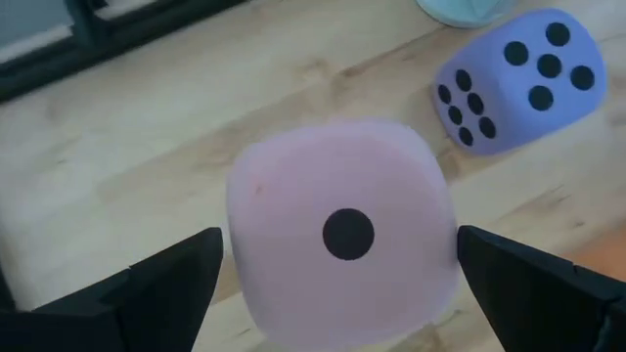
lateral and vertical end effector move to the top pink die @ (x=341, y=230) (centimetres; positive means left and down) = 0.1, -0.4
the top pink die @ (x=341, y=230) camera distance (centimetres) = 10.4
